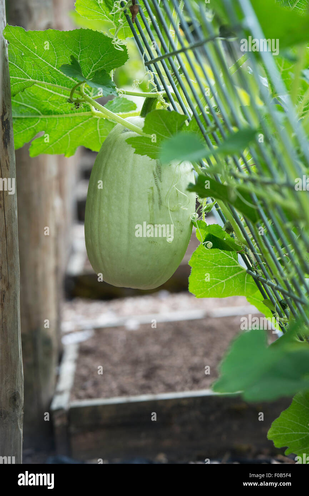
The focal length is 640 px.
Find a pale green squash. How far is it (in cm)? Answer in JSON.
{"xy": [133, 208], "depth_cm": 104.8}
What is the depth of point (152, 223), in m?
1.048
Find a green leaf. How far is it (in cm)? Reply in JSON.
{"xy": [54, 54], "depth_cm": 105.2}
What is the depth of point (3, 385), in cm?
110.6
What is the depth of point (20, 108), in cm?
112.8
